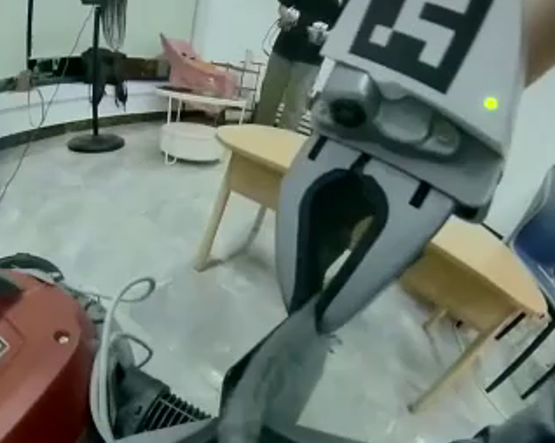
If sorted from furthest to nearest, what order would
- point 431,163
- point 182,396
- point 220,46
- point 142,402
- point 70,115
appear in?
point 220,46, point 70,115, point 182,396, point 142,402, point 431,163

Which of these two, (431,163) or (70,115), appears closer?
(431,163)

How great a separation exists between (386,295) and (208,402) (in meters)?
0.909

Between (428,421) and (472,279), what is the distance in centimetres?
52.2

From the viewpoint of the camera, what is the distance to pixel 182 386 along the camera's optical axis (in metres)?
0.522

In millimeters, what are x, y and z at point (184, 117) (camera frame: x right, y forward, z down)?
(-1020, 2913, -1228)

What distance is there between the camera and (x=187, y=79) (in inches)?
92.11

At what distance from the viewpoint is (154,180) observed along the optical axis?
143.1 centimetres

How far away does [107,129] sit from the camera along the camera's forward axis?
6.969ft

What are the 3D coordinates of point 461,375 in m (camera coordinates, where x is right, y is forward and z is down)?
(0.769, 0.851, 0.561)

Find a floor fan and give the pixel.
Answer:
(107, 7)

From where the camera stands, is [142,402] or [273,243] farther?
[273,243]

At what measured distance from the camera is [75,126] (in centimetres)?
191.5

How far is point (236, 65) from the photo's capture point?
327.9cm

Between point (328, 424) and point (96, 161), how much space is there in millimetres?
1868

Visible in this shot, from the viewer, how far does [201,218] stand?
1.216m

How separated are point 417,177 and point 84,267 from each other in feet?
3.127

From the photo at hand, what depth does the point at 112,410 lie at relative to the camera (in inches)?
5.52
